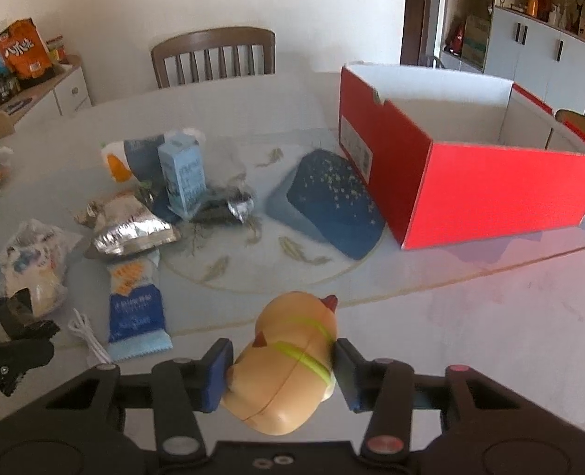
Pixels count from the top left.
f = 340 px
Would you say point column 135, row 264 is behind point column 393, row 418, depth-wise, from the camera's view?
A) Yes B) No
A) Yes
How far does the camera sit from point column 133, row 247?
A) 0.141 metres B) 0.070 metres C) 0.283 metres
C) 0.283 metres
From point column 336, row 28, how far is point column 135, row 264?
A) 1.294 metres B) 2.430 metres
A) 1.294 metres
Depth to point column 234, row 439, please.
A) 0.320 metres B) 0.182 metres
B) 0.182 metres
From where the camera stands, is point column 389, row 71 or point column 336, row 28 closer?
A) point column 389, row 71 B) point column 336, row 28
A) point column 389, row 71
Point column 364, row 4 — depth?
A) 0.290 metres B) 1.130 metres C) 0.147 metres D) 0.573 metres
B) 1.130 metres
